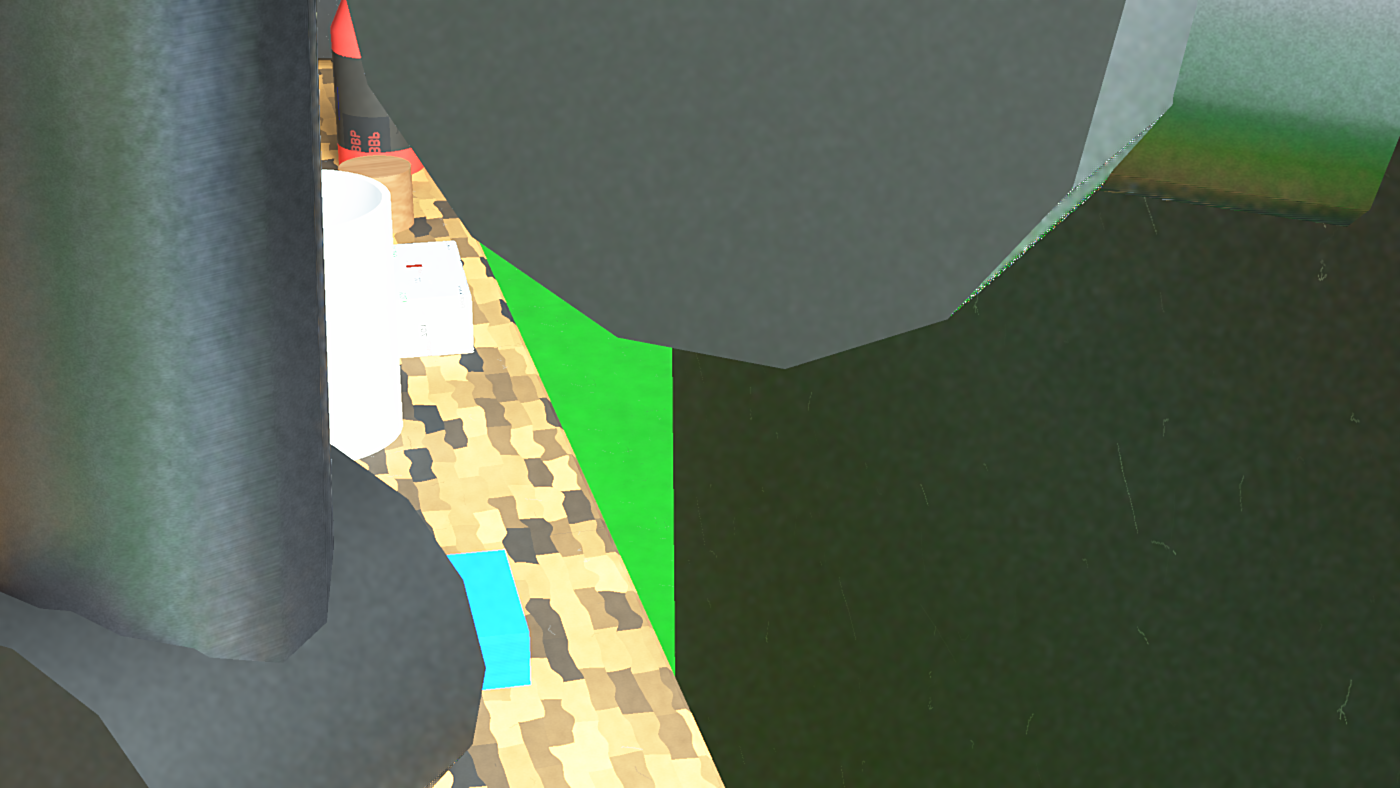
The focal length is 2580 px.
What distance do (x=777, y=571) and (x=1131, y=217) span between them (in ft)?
2.308

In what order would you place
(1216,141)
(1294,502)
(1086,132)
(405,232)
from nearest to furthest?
(1086,132), (1216,141), (1294,502), (405,232)

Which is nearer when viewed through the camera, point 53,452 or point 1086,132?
point 1086,132

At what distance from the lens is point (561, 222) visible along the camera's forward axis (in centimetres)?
33.3

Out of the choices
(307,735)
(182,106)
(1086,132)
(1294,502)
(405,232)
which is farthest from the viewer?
(405,232)

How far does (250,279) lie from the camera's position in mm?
543

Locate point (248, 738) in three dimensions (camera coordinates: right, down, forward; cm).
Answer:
(-9.9, 7.6, 56.8)

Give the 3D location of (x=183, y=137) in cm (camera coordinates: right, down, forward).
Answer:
(-10.4, -5.2, 52.0)

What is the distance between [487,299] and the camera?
1.227 metres

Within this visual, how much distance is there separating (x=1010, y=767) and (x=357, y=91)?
19.36 inches

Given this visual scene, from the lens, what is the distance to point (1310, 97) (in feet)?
1.057

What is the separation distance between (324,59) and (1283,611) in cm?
84.1

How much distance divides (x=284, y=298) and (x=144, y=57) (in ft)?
0.217

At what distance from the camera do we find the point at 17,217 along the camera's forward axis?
20.69 inches

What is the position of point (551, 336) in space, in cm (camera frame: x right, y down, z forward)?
(-20.2, -7.8, 351.5)

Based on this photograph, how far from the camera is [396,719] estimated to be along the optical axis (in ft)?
2.010

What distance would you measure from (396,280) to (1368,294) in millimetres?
482

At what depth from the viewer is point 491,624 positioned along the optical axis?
0.888 metres

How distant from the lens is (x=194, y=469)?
0.551 m

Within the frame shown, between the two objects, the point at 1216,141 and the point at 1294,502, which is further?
the point at 1294,502

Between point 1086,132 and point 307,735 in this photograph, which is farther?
point 307,735

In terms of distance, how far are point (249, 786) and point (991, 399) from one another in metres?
0.720

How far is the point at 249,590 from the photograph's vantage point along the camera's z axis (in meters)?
0.571
